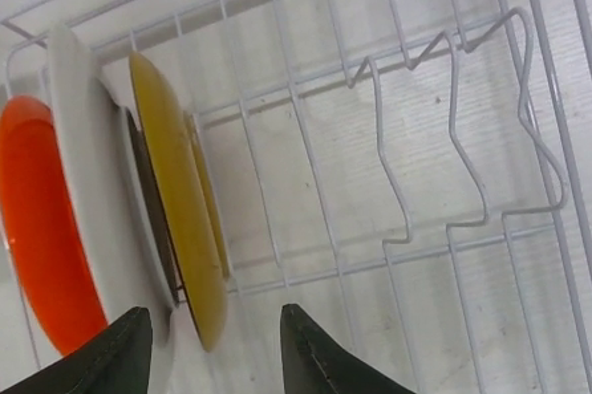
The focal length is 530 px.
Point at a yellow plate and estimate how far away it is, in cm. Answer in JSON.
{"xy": [167, 137], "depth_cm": 20.9}
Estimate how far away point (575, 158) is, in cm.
27.1
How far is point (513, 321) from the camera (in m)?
0.290
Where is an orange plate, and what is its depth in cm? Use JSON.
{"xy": [43, 238], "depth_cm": 21.9}
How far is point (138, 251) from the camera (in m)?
0.198
